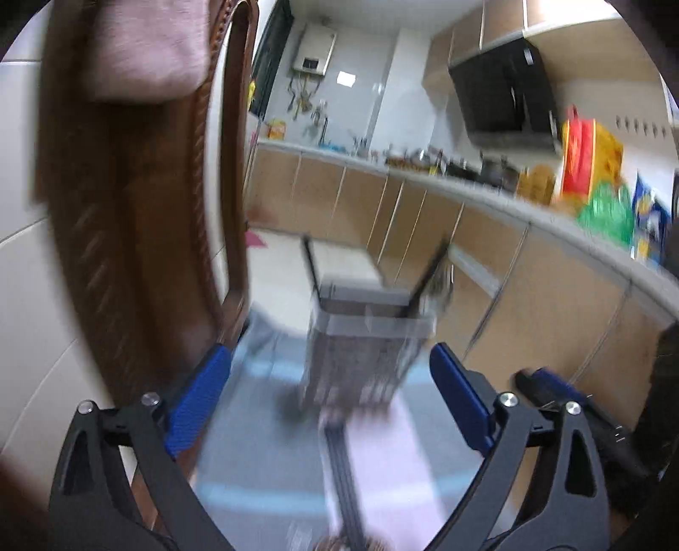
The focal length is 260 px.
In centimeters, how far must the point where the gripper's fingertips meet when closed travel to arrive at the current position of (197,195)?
16.9

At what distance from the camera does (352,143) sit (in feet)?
7.69

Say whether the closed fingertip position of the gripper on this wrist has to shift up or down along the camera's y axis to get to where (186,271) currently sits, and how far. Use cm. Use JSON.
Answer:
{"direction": "up", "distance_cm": 3.7}

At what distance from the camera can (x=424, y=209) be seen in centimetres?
135.4

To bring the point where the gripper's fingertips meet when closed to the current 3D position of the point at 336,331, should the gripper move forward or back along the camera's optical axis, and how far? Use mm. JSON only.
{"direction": "forward", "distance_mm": 127}

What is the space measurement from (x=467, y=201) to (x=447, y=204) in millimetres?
160

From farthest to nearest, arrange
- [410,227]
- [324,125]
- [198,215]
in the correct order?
[324,125] > [410,227] > [198,215]

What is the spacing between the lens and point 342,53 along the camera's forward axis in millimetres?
1947

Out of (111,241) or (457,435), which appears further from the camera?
(457,435)

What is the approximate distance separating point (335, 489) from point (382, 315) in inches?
9.09

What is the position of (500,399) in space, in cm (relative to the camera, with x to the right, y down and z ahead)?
(5.6, 4.1, 6.4)

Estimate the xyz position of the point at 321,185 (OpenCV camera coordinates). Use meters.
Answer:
(-0.059, -0.740, 2.096)

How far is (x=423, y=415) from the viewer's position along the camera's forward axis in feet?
1.08

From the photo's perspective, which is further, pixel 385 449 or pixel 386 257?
pixel 386 257

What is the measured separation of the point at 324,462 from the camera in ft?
0.82

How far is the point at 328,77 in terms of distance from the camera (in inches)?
81.71

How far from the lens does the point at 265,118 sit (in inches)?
89.01

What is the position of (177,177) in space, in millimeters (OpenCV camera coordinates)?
(-115, -74, 166)

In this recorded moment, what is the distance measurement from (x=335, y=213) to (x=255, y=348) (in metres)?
1.95

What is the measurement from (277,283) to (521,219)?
1.25 metres

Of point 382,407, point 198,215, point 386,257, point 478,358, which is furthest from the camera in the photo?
point 386,257

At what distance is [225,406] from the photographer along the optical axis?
0.945 ft

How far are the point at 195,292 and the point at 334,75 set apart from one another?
2.73m

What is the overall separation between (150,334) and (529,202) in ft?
3.57

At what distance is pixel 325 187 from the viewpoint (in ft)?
6.92

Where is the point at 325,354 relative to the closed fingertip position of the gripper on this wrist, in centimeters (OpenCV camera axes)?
(-0.2, 5.3, 14.4)

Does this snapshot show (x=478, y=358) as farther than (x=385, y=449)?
Yes
